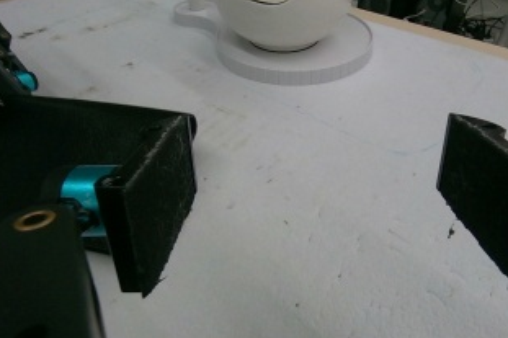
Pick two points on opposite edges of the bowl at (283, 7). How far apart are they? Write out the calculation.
True size ≈ 12.0 cm
Edges: (218, 6), (350, 6)
Apparent size = 350 - 218 = 132 px
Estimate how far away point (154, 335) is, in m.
0.17
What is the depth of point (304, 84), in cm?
32.9
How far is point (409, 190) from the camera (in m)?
0.23
